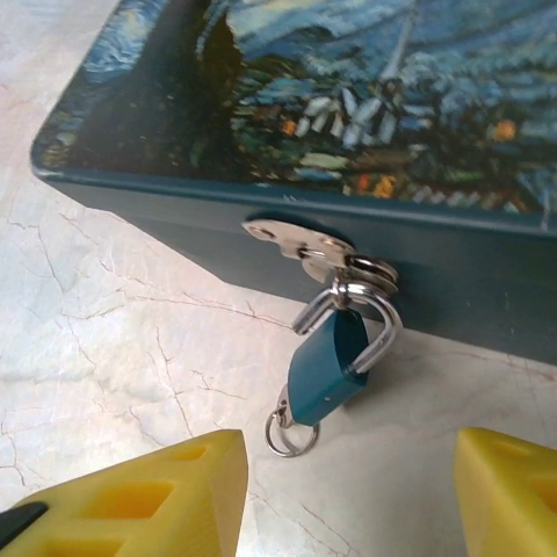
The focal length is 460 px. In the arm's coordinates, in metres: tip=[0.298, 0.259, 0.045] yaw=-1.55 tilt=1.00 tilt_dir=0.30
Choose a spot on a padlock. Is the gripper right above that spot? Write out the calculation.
Padlock: at (327, 374)
Going straight down, the gripper lands at: (398, 467)
Offset right in the image ≈ -0.008 m
Offset up in the image ≈ 0.019 m
Image right, in the arm's axes = (cos(yaw), sin(yaw)) = (cos(-1.55), sin(-1.55)) = (0.021, -1.000)
Image up, in the arm's axes = (-sin(yaw), cos(yaw)) = (1.000, 0.021)
Move = offset right × image right + offset up × image up = -0.008 × (0.021, -1.000) + 0.019 × (1.000, 0.021) = (0.019, 0.008) m
Target = tip + move = (0.298, 0.259) + (0.019, 0.008) = (0.317, 0.267) m
Length of the move = √(0.019² + 0.008²) = 0.021 m
Lined up (within 0.02 m)? 0.021 ≥ 0.02, so no
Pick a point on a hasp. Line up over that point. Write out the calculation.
Hasp: at (306, 241)
Going straight down, the gripper lands at: (398, 467)
Offset right in the image ≈ 0.004 m
Offset up in the image ≈ 0.033 m
Image right, in the arm's axes = (cos(yaw), sin(yaw)) = (cos(-1.55), sin(-1.55)) = (0.021, -1.000)
Image up, in the arm's axes = (-sin(yaw), cos(yaw)) = (1.000, 0.021)
Move = offset right × image right + offset up × image up = 0.004 × (0.021, -1.000) + 0.033 × (1.000, 0.021) = (0.033, -0.003) m
Target = tip + move = (0.298, 0.259) + (0.033, -0.003) = (0.331, 0.256) m
Length of the move = √(0.033² + (-0.003)²) = 0.033 m
Lined up already (within 0.02 m)? 0.033 ≥ 0.02, so no
